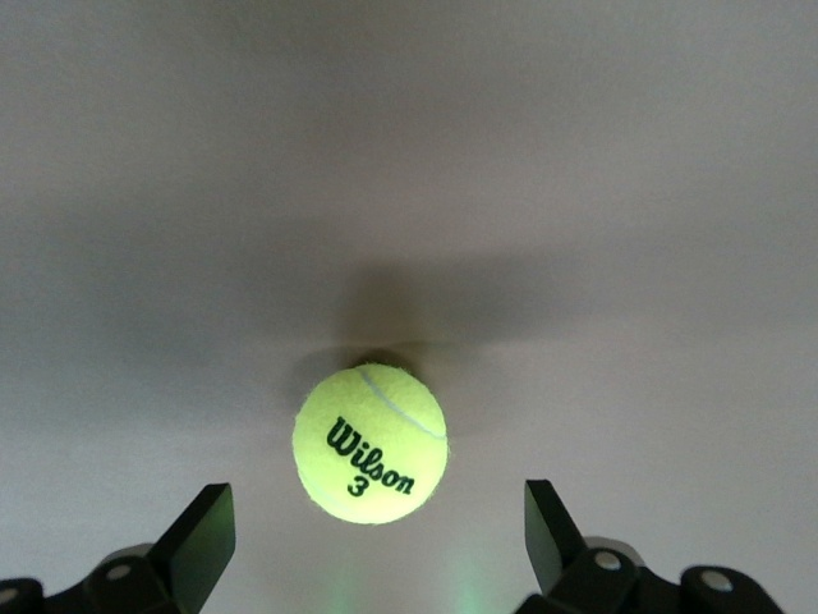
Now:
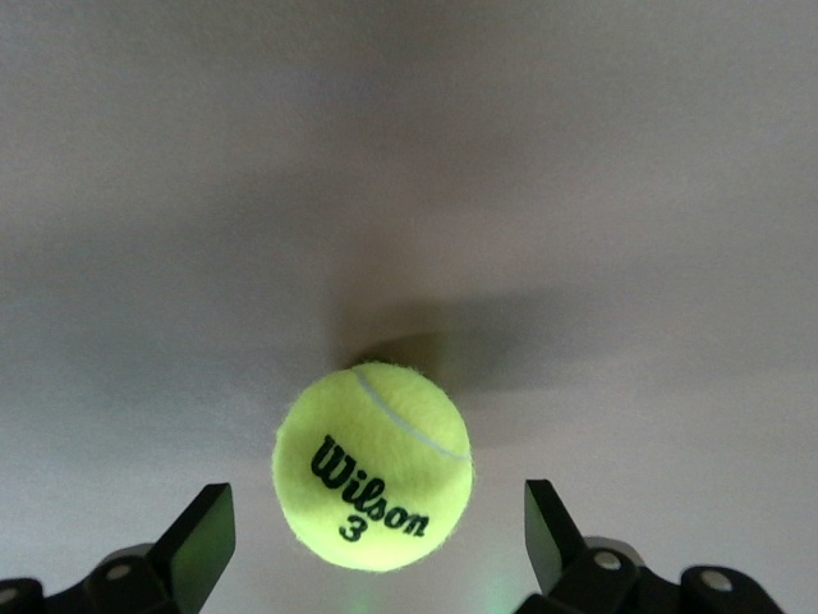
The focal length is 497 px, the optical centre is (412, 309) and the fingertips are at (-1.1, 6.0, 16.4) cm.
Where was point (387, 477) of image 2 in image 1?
[384, 448]
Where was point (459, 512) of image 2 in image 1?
[437, 477]
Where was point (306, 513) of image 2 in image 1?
[320, 475]
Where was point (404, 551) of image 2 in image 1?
[395, 506]
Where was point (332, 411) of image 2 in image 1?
[343, 399]
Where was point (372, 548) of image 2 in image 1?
[371, 502]
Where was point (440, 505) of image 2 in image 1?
[423, 471]
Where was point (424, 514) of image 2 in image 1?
[411, 477]
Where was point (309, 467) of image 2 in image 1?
[325, 440]
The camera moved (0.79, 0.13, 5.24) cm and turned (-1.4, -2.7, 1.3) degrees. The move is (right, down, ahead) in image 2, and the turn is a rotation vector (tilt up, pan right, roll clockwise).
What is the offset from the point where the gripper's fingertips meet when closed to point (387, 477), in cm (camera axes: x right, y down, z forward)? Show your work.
In image 1: (384, 448)
Lens distortion: small
Corrected for the turn = (384, 448) rotated by (1.4, 2.7, -1.3) degrees = (411, 435)
Disparity in y = 435 - 477 = -42 px
Pixels from centre = 435 - 309 = 126 px
Depth = (focal length * move down - pixels from centre * move ahead) / disparity = (497 * 0.13 - 126 * 5.24) / (-42) = (64.61 - 660.24) / (-42) = -595.63 / (-42) = 14.2 cm
Right of the camera = (x - centre x) * depth / focal length = (387 - 412) * 14.2 / 497 = -0.7 cm
Down from the camera = (y - centre y) * depth / focal length = (477 - 309) * 14.2 / 497 = 4.8 cm
Offset = (right, down, depth) - fingertips = (-0.7, 4.8, 14.2) - (-1.1, 6.0, 16.4) = (0.4, -1.2, -2.2) cm
Is that point where the fingertips would close? maybe
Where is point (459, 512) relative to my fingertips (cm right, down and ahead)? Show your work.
In image 1: (437, 477)
Lens distortion: small
Corrected for the turn = (437, 477) rotated by (1.4, 2.7, -1.3) degrees = (464, 463)
Disparity in y = 463 - 512 = -49 px
Pixels from centre = 463 - 309 = 154 px
Depth = (focal length * move down - pixels from centre * move ahead) / disparity = (497 * 0.13 - 154 * 5.24) / (-49) = (64.61 - 806.96) / (-49) = -742.35 / (-49) = 15.2 cm
Right of the camera = (x - centre x) * depth / focal length = (459 - 412) * 15.2 / 497 = 1.4 cm
Down from the camera = (y - centre y) * depth / focal length = (512 - 309) * 15.2 / 497 = 6.2 cm
Offset = (right, down, depth) - fingertips = (1.4, 6.2, 15.2) - (-1.1, 6.0, 16.4) = (2.5, 0.2, -1.2) cm
Is that point where the fingertips would close? maybe
